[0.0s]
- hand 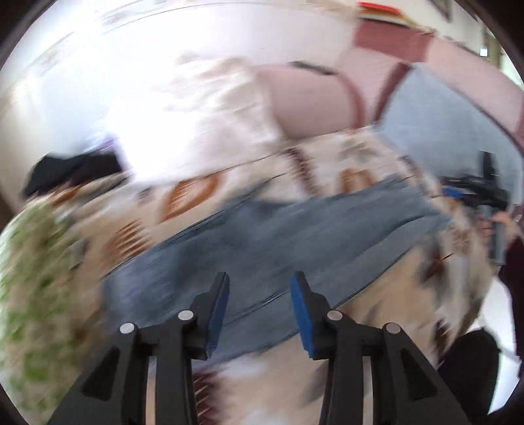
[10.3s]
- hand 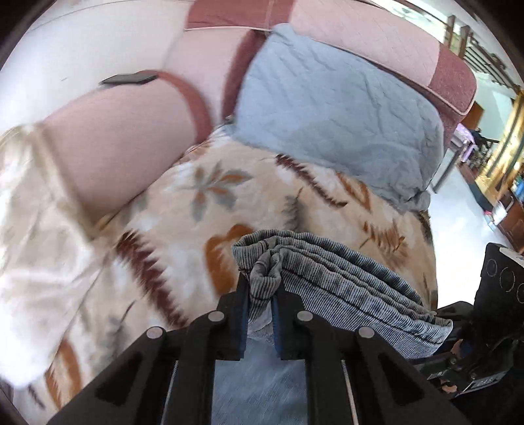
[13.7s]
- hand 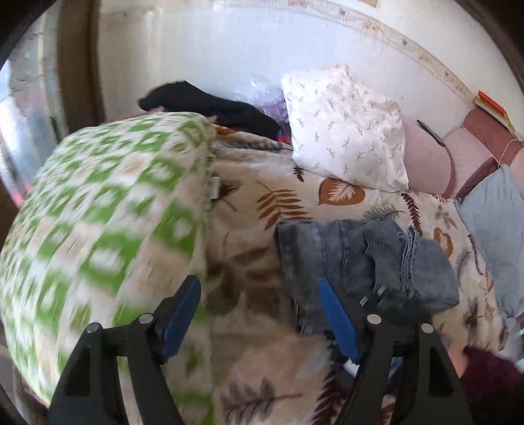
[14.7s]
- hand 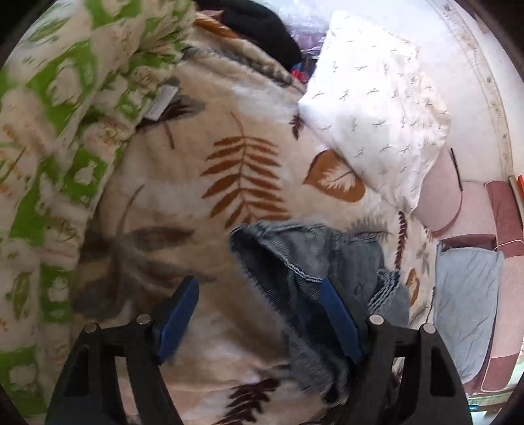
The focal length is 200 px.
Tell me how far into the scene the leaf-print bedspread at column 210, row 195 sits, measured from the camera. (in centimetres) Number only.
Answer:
20.5
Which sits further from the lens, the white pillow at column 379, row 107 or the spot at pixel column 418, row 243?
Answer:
spot at pixel column 418, row 243
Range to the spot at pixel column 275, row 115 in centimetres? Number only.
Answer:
28.3
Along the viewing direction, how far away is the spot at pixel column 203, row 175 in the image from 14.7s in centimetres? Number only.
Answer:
20.6
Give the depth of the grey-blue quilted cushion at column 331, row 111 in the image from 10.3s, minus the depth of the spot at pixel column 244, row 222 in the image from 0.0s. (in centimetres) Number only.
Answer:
9.1
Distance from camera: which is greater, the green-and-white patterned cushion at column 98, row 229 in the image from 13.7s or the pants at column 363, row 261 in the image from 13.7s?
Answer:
pants
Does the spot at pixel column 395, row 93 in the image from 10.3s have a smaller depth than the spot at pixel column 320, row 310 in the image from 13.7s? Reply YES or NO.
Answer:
NO
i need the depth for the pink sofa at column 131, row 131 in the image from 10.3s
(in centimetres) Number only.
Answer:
30.8
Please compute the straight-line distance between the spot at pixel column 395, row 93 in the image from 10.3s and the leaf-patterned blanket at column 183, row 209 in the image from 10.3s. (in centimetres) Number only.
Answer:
55.9
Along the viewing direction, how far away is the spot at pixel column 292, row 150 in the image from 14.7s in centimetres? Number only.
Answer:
28.4
